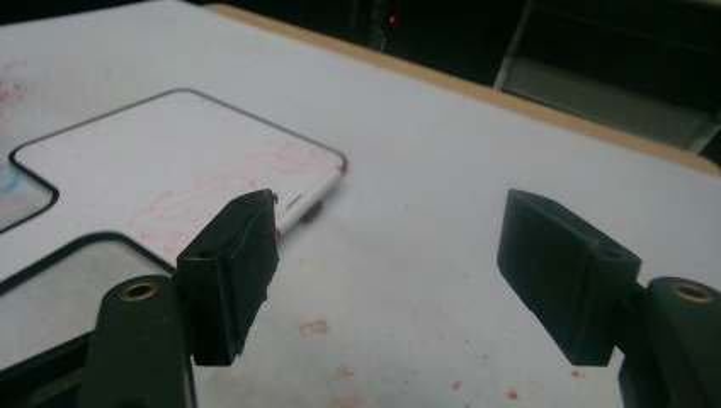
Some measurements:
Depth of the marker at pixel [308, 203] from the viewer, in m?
0.259 meters.
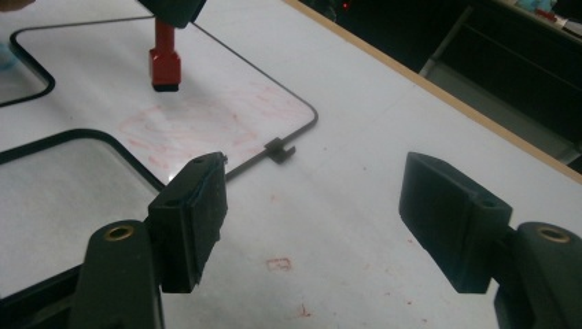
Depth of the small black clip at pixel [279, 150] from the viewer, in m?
0.225 meters.
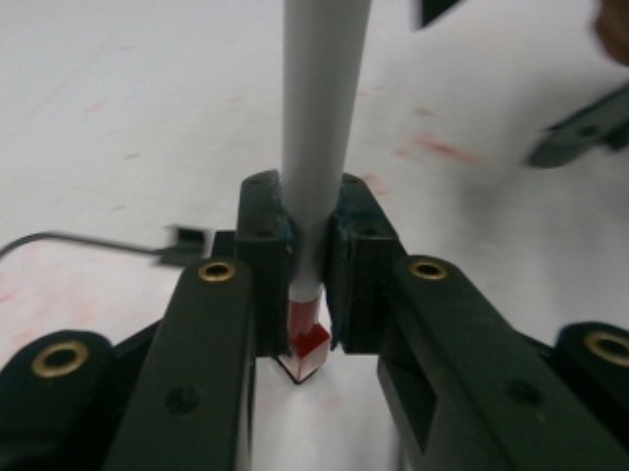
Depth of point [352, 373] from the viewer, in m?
0.134 meters.
